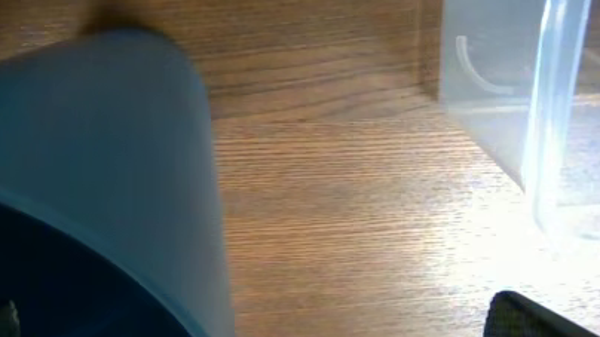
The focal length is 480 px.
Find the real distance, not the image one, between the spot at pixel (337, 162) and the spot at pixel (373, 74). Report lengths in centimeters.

4.5

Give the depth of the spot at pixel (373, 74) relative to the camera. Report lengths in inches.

8.7

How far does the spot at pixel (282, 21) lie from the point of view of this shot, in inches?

8.1

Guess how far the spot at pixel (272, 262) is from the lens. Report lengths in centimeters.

25.7

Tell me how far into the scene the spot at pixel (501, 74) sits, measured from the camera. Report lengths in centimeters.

23.0

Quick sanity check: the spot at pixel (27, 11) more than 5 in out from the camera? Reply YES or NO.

YES

